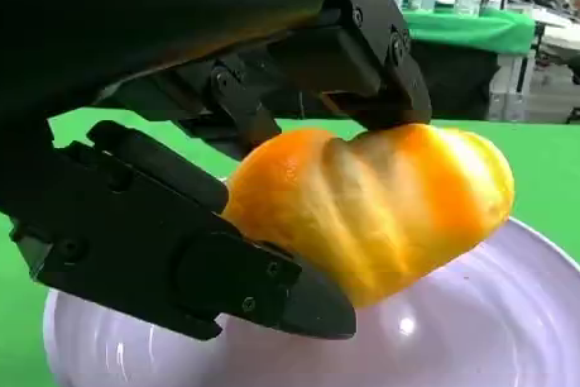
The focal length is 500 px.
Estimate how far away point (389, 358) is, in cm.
17.7
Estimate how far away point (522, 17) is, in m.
0.938
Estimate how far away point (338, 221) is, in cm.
13.0
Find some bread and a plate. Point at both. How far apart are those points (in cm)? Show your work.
Bread: at (368, 208), depth: about 13.3 cm
Plate: at (506, 366), depth: about 17.6 cm
Gap across the image: about 8.1 cm
Depth gap = 17.6 - 13.3 = 4.3 cm
Total distance = sqrt(gap across the image^2 + depth gap^2) = sqrt(8.1^2 + 4.3^2) = 9.2 cm
